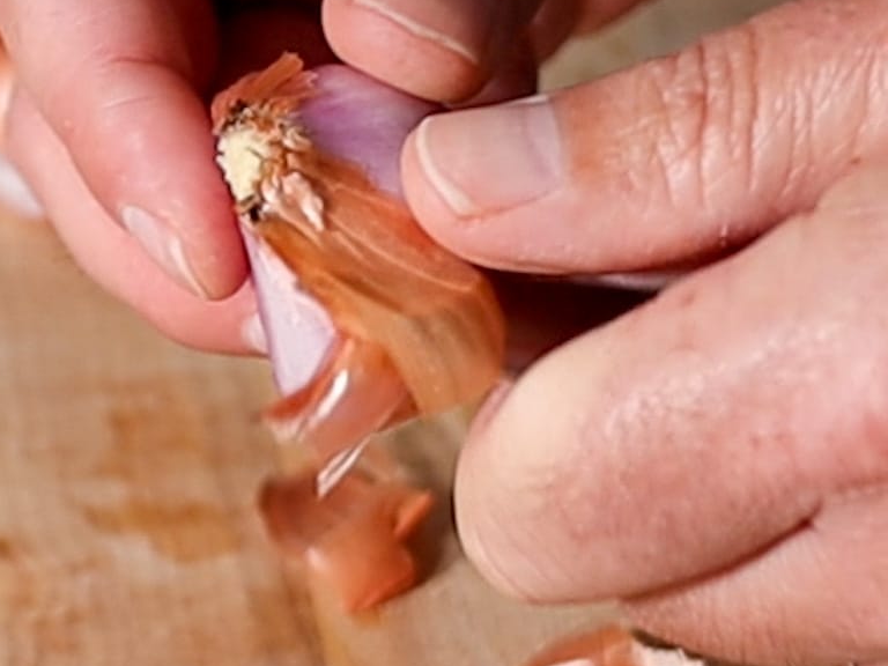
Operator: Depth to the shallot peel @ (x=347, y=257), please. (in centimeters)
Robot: 36.0 centimeters
